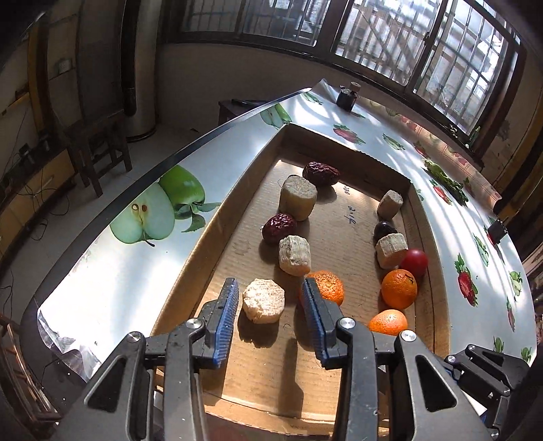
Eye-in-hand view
Input: What's the straight distance from the cardboard tray @ x=217, y=237 over to point x=284, y=234 in cm? Use a full sentence.
Output: The distance of the cardboard tray @ x=217, y=237 from point x=284, y=234 is about 5.2 cm.
Input: How far is point x=405, y=293 from me, looking through this camera in cm? Use a full sentence.
Output: From the look of it, point x=405, y=293 is 13.7 cm from the camera.
Input: quick check: point x=349, y=226 or the cardboard tray @ x=217, y=237 closer to cam? Use a full sentence.
Output: Comparing how far point x=349, y=226 and the cardboard tray @ x=217, y=237 are from the camera, the nearer is the cardboard tray @ x=217, y=237.
Input: From the camera's point of view, which is nearer: point x=195, y=72 or point x=282, y=248? Use a full sentence.
Output: Of point x=195, y=72 and point x=282, y=248, the lower depth value goes to point x=282, y=248.
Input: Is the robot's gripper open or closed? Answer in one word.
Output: Open
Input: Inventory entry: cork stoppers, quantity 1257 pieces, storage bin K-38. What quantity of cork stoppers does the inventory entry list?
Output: 1257 pieces
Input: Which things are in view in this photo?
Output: A brown tray holding cork-like pieces and small fruits, black gripper fingers, a fruit-patterned table covering, a stool and windows.
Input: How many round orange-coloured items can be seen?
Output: Three
